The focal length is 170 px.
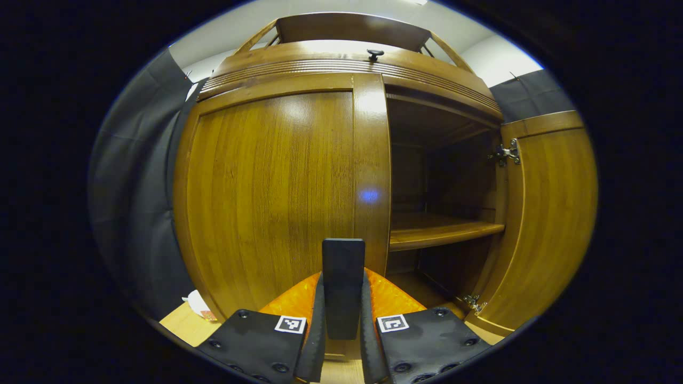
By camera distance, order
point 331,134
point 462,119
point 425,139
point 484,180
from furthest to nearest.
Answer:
point 425,139, point 484,180, point 462,119, point 331,134

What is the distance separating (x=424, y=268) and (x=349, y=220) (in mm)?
528

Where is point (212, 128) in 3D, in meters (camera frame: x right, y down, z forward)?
(-0.176, -0.103, 0.168)

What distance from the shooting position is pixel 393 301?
8.6cm

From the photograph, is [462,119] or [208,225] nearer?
[208,225]

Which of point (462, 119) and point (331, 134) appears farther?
point (462, 119)

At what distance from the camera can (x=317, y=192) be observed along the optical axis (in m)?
0.165

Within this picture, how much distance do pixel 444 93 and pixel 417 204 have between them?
443 millimetres

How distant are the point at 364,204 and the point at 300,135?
10.4 cm

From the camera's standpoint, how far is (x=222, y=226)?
0.170 m

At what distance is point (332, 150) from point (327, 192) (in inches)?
1.85

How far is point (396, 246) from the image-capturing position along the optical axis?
0.193 m

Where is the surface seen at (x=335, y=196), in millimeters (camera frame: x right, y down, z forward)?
(-5, 1, 164)

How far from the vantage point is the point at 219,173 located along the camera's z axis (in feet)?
0.558

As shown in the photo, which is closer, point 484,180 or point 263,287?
point 263,287

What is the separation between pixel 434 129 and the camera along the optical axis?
0.296 metres

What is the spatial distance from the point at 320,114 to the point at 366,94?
0.184 ft

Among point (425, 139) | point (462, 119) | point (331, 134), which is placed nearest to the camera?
point (331, 134)

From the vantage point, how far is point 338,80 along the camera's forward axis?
0.494 ft

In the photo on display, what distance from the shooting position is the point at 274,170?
0.551 feet

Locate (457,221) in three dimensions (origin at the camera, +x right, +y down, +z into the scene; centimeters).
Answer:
(25.6, 6.7, 30.8)

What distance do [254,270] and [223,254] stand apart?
49mm

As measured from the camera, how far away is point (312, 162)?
6.51 inches
